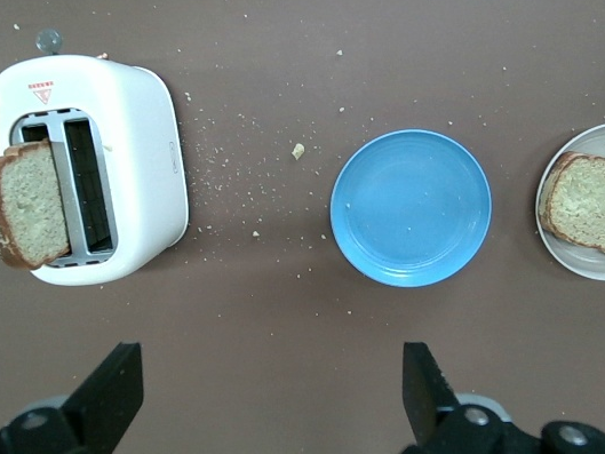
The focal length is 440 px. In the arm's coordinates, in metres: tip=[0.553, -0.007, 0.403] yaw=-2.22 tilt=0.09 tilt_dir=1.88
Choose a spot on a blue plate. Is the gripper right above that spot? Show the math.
Blue plate: pixel (411, 197)
Spot straight below the gripper: (311, 180)
Gap right in the image ≈ 0.126 m
Gap up in the image ≈ -0.022 m
Image right, in the arm's axes = (cos(yaw), sin(yaw)) = (cos(-2.22), sin(-2.22)) = (-0.605, -0.797)
Image up, in the arm's axes = (-sin(yaw), cos(yaw)) = (0.797, -0.605)
Move = gap right × image right + gap up × image up = 0.126 × (-0.605, -0.797) + (-0.022) × (0.797, -0.605) = (-0.094, -0.087) m
Target = tip + move = (0.553, -0.007) + (-0.094, -0.087) = (0.459, -0.094) m
Length of the move = √((-0.094)² + (-0.087)²) = 0.128 m
Lined up (within 0.02 m)? 0.128 ≥ 0.02, so no
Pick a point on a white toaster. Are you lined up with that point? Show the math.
White toaster: pixel (104, 111)
Spot straight below the gripper: (311, 180)
Gap right in the image ≈ -0.182 m
Gap up in the image ≈ 0.093 m
Image right, in the arm's axes = (cos(yaw), sin(yaw)) = (cos(-2.22), sin(-2.22)) = (-0.605, -0.797)
Image up, in the arm's axes = (-sin(yaw), cos(yaw)) = (0.797, -0.605)
Move = gap right × image right + gap up × image up = -0.182 × (-0.605, -0.797) + 0.093 × (0.797, -0.605) = (0.184, 0.089) m
Target = tip + move = (0.553, -0.007) + (0.184, 0.089) = (0.737, 0.082) m
Length of the move = √(0.184² + 0.089²) = 0.204 m
Lined up (within 0.02 m)? 0.204 ≥ 0.02, so no
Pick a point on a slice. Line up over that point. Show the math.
Slice: pixel (20, 201)
Spot straight below the gripper: (311, 180)
Gap right in the image ≈ -0.236 m
Gap up in the image ≈ 0.019 m (measured parallel to the ground, though from here the point appears below the landing spot)
Image right, in the arm's axes = (cos(yaw), sin(yaw)) = (cos(-2.22), sin(-2.22)) = (-0.605, -0.797)
Image up, in the arm's axes = (-sin(yaw), cos(yaw)) = (0.797, -0.605)
Move = gap right × image right + gap up × image up = -0.236 × (-0.605, -0.797) + 0.019 × (0.797, -0.605) = (0.158, 0.177) m
Target = tip + move = (0.553, -0.007) + (0.158, 0.177) = (0.711, 0.170) m
Length of the move = √(0.158² + 0.177²) = 0.237 m
Lined up before the move (within 0.02 m)? 0.237 ≥ 0.02, so no
